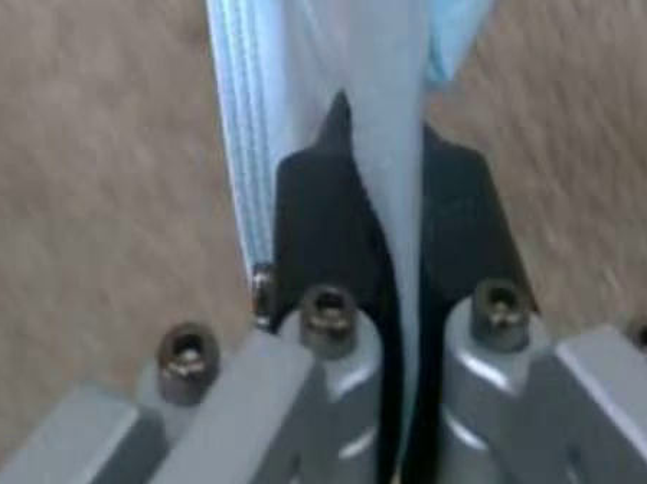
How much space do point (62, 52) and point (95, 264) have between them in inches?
1.81

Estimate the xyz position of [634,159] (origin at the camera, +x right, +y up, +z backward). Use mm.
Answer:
(64, 13, -145)

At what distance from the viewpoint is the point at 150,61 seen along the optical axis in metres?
0.181

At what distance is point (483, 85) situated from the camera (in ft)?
0.509

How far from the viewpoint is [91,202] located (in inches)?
7.34

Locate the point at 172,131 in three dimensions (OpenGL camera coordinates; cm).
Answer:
(-3.9, 2.2, -17.9)

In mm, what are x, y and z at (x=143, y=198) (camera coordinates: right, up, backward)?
(-47, 9, -181)

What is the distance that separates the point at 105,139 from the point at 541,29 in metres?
0.112

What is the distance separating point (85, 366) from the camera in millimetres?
186

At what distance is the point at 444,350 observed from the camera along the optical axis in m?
0.095

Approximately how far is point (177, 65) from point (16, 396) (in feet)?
0.268

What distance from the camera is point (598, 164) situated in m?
0.147

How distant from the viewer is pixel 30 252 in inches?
7.58

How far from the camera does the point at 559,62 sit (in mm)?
150

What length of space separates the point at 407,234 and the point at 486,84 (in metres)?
0.059

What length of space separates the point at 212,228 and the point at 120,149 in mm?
32

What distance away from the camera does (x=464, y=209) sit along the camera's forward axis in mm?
112
